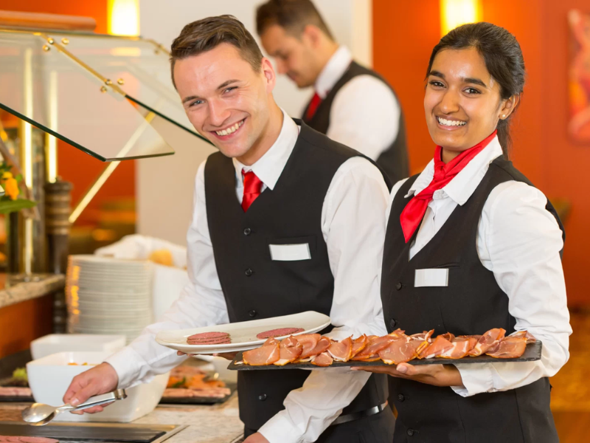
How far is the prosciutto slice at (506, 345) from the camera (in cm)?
249.8
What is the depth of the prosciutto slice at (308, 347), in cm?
264.2
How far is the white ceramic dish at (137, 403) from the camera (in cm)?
312.7
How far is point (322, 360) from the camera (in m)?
2.574
